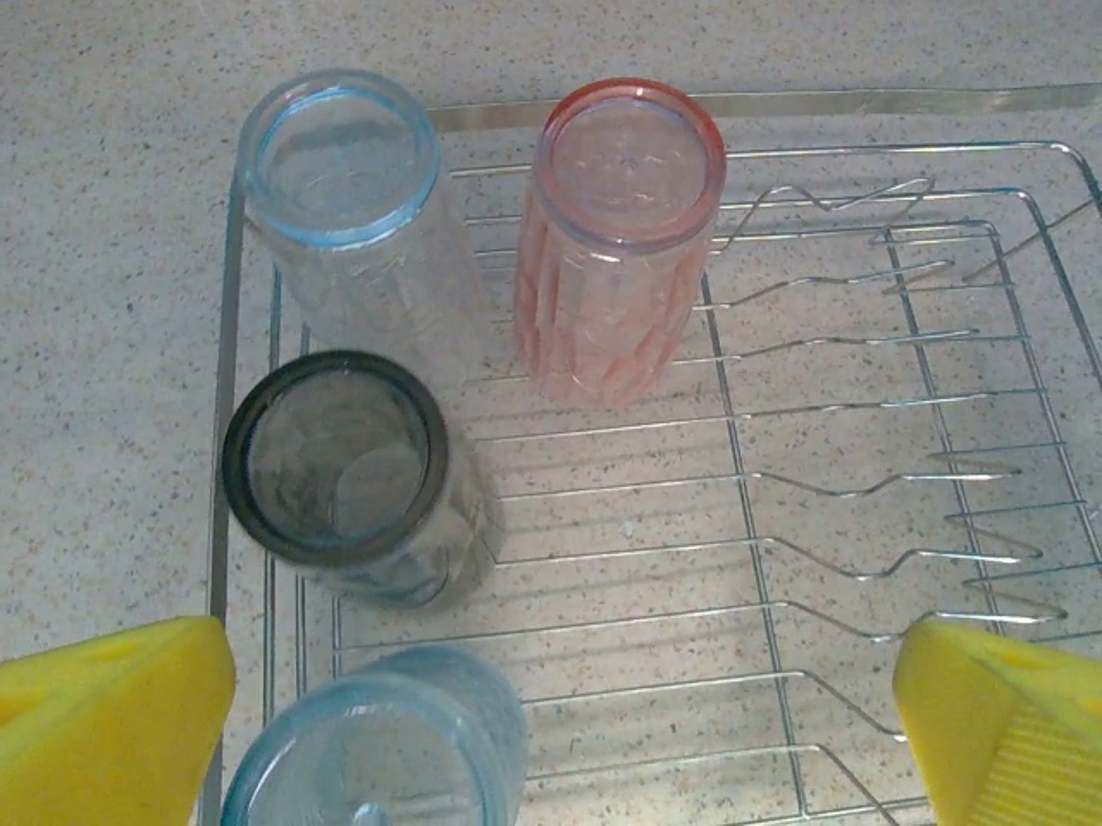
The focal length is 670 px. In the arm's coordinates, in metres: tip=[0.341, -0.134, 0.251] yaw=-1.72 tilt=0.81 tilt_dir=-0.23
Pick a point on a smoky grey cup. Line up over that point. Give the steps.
Smoky grey cup: pixel (336, 462)
Where the gripper would land: (519, 648)
Offset right in the picture ≈ -0.055 m
Offset up in the picture ≈ 0.047 m
Picture right, in the arm's axes = (cos(yaw), sin(yaw)) = (cos(-1.72), sin(-1.72)) = (-0.149, -0.989)
Picture up, in the arm's axes = (-sin(yaw), cos(yaw)) = (0.989, -0.149)
Move = offset right * picture right + offset up * picture up = -0.055 * (-0.149, -0.989) + 0.047 * (0.989, -0.149) = (0.055, 0.047) m
Goal = tip + move = (0.341, -0.134) + (0.055, 0.047) = (0.396, -0.087) m
Length of the move = sqrt(0.055^2 + 0.047^2) = 0.072 m
Lined up already (within 0.02 m)? 0.072 >= 0.02, so no
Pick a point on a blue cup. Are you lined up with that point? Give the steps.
Blue cup: pixel (371, 758)
Where the gripper would land: (519, 648)
Offset right in the picture ≈ -0.038 m
Offset up in the picture ≈ -0.024 m
Picture right, in the arm's axes = (cos(yaw), sin(yaw)) = (cos(-1.72), sin(-1.72)) = (-0.149, -0.989)
Picture up, in the arm's axes = (-sin(yaw), cos(yaw)) = (0.989, -0.149)
Move = offset right * picture right + offset up * picture up = -0.038 * (-0.149, -0.989) + (-0.024) * (0.989, -0.149) = (-0.018, 0.041) m
Goal = tip + move = (0.341, -0.134) + (-0.018, 0.041) = (0.323, -0.093) m
Length of the move = sqrt((-0.018)^2 + 0.041^2) = 0.045 m
Lined up (within 0.02 m)? 0.045 >= 0.02, so no
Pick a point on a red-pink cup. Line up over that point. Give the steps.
Red-pink cup: pixel (617, 233)
Where the gripper would land: (519, 648)
Offset right in the picture ≈ 0.023 m
Offset up in the picture ≈ 0.122 m
Picture right, in the arm's axes = (cos(yaw), sin(yaw)) = (cos(-1.72), sin(-1.72)) = (-0.149, -0.989)
Picture up, in the arm's axes = (-sin(yaw), cos(yaw)) = (0.989, -0.149)
Move = offset right * picture right + offset up * picture up = 0.023 * (-0.149, -0.989) + 0.122 * (0.989, -0.149) = (0.117, -0.041) m
Goal = tip + move = (0.341, -0.134) + (0.117, -0.041) = (0.458, -0.175) m
Length of the move = sqrt(0.117^2 + (-0.041)^2) = 0.124 m
Lined up already (within 0.02 m)? 0.124 >= 0.02, so no
